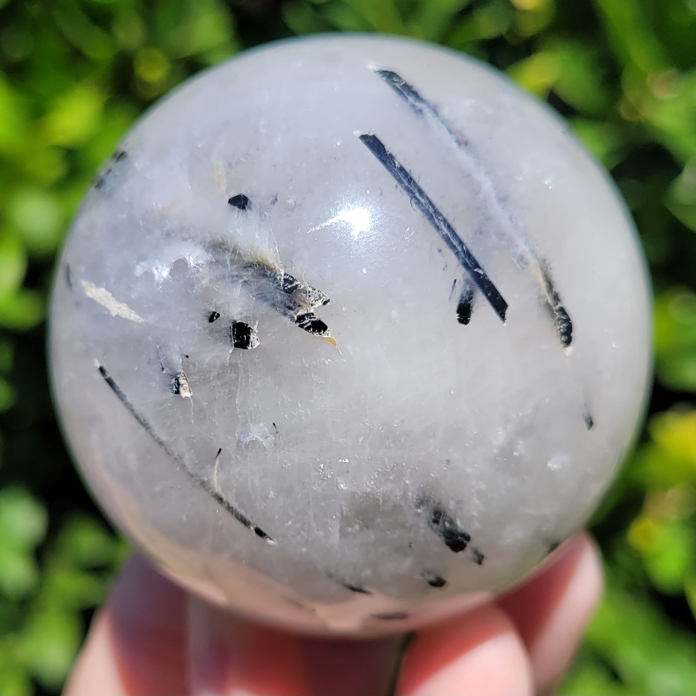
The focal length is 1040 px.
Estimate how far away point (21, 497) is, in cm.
15.5
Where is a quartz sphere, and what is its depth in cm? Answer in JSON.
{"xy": [351, 332], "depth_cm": 10.5}
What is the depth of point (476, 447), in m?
0.108
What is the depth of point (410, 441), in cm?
10.6
